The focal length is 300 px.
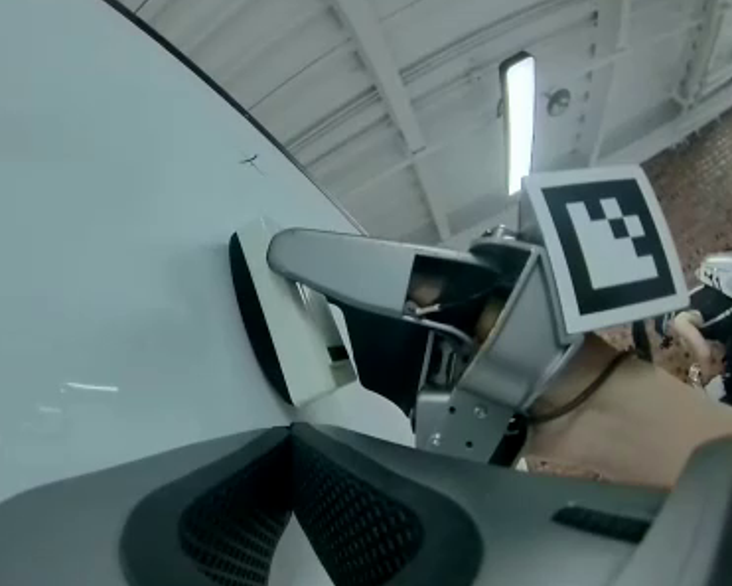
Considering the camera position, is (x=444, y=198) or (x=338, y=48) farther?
(x=444, y=198)

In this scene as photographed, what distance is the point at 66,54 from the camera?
0.277 feet

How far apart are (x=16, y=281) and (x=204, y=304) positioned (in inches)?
3.37

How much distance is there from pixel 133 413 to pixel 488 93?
2.322 metres

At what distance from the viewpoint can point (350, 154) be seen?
1811 millimetres

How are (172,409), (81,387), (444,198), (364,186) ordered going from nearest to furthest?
(81,387) < (172,409) < (364,186) < (444,198)

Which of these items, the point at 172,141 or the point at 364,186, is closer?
the point at 172,141

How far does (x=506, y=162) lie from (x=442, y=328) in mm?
2183

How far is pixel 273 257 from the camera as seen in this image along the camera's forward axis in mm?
146

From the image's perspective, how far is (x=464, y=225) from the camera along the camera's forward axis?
121.17 inches

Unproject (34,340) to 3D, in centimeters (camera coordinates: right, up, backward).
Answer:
(-9.6, -1.5, -5.3)

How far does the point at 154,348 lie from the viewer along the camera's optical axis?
97 millimetres

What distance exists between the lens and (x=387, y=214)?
2.511 meters

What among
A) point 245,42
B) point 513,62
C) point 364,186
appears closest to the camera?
point 245,42

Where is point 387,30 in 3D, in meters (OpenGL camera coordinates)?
(0.178, 1.263, -1.196)

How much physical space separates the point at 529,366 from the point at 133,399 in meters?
0.149

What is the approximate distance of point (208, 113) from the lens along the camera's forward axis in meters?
0.219

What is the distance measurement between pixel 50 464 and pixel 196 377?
0.068 meters

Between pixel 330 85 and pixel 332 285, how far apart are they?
64.01 inches

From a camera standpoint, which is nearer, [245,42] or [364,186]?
[245,42]

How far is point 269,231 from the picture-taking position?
15.9cm

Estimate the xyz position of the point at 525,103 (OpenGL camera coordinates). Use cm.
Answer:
(92.1, 100.4, -145.1)

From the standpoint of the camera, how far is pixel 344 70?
130.9 centimetres
